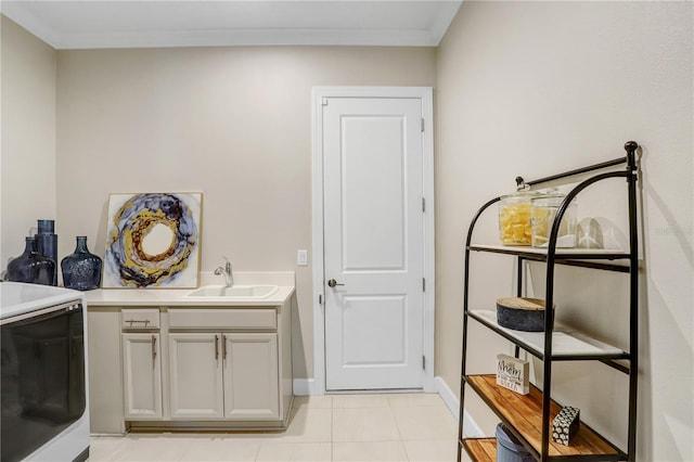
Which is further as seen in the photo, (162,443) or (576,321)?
(162,443)

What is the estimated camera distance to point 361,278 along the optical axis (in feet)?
9.06

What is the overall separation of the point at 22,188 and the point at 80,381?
1.50 m

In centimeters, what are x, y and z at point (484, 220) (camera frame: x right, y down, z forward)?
(77, -6, 198)

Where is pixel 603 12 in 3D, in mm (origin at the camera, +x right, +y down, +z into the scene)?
(813, -693, 1122)

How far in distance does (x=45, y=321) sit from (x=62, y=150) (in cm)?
168

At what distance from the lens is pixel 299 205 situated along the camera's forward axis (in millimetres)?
2773

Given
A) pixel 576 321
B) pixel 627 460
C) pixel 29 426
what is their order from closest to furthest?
pixel 627 460 < pixel 576 321 < pixel 29 426

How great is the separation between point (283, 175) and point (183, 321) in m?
1.26

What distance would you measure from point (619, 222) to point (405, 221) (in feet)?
5.75

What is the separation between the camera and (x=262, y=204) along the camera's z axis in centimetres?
277

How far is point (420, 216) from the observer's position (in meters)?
2.77

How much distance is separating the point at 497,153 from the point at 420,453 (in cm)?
174

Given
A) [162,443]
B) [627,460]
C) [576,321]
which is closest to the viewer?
[627,460]

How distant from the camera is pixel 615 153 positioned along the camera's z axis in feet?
3.55

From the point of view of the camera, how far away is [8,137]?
94.5 inches

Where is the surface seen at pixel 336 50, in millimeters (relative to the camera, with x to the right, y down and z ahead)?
(-80, -1411, 2766)

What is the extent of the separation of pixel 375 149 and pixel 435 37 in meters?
0.96

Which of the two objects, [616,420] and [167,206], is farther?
[167,206]

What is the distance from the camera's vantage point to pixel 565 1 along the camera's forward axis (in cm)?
130

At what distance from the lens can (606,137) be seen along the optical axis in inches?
43.9

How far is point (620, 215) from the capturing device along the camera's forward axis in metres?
1.05
